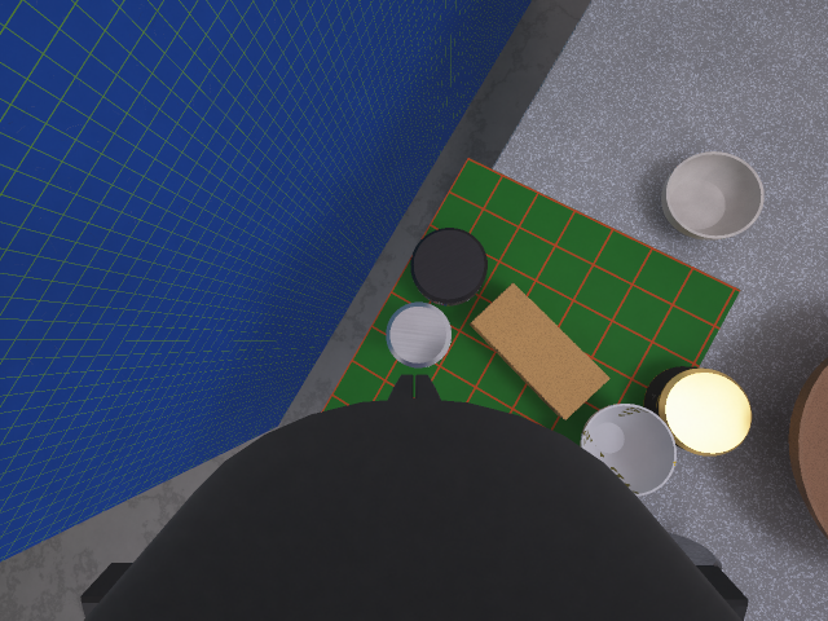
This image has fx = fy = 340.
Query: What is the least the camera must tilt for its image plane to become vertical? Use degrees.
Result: Roughly 82 deg
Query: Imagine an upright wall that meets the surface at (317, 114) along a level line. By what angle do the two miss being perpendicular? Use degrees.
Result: Roughly 90 deg
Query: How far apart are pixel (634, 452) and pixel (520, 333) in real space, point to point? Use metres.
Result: Roughly 0.17 metres
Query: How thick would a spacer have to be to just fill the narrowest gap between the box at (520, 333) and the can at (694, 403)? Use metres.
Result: Roughly 0.05 metres
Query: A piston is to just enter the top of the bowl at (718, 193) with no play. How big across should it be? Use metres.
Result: Roughly 0.09 metres
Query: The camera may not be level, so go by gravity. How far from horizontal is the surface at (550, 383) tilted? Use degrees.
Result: Roughly 0 deg
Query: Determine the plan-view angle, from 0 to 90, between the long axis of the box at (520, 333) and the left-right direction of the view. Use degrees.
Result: Roughly 47 deg
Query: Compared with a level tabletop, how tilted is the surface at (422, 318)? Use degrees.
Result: Roughly 0 deg
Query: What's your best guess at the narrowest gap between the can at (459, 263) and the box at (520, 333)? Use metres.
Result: Roughly 0.02 metres
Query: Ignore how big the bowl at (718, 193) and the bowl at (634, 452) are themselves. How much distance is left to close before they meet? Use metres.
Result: Roughly 0.19 metres
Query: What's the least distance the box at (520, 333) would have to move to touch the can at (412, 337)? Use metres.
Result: Roughly 0.02 metres
